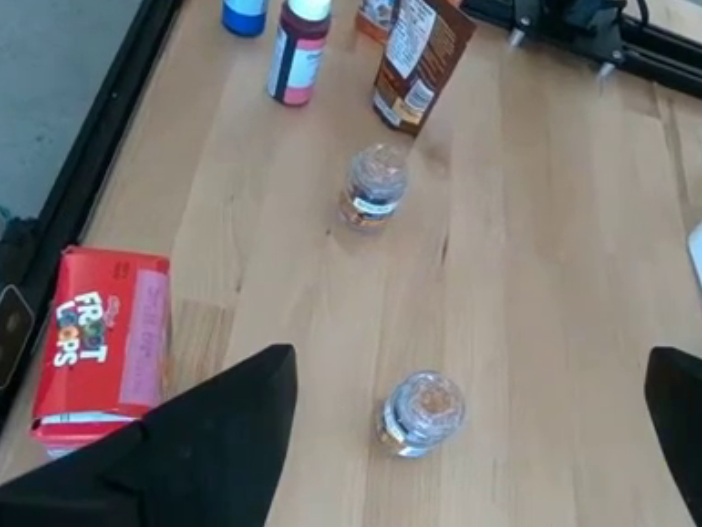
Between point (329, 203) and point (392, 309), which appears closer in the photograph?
point (392, 309)

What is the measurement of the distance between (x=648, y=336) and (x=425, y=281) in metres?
0.19

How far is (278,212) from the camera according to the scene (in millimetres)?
426

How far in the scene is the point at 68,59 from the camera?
4.936ft

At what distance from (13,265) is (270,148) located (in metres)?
0.19

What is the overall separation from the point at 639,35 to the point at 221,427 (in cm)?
69.8

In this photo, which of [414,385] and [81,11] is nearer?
[414,385]

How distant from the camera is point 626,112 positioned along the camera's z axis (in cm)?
58.4

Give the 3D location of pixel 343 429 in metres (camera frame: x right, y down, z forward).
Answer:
(-0.003, 0.101, 0.361)

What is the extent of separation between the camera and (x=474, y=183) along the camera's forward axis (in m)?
0.48

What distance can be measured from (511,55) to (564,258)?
0.23 m

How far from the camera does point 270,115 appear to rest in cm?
46.7

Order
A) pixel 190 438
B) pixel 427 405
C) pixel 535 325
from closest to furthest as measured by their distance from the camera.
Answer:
pixel 190 438 < pixel 427 405 < pixel 535 325

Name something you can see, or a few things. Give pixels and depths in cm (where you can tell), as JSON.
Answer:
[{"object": "brown packet", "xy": [423, 48], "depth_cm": 43.0}, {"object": "small glass jar", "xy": [425, 409]}, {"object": "red cereal box", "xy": [97, 341], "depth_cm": 22.8}]

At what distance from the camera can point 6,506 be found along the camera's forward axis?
4.5 cm

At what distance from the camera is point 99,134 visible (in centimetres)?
42.2

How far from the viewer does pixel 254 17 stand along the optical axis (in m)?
0.48

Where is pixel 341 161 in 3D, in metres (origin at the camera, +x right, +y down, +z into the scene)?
(-0.005, -0.078, 0.461)
